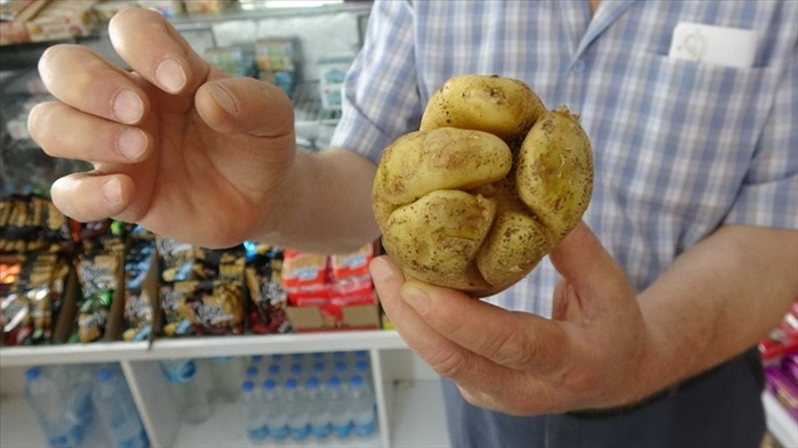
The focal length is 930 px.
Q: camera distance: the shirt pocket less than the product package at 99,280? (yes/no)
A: yes
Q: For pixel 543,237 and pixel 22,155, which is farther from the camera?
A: pixel 22,155
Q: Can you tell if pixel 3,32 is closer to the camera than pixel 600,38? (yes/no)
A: no
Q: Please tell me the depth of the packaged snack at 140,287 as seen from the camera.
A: 121.4 centimeters
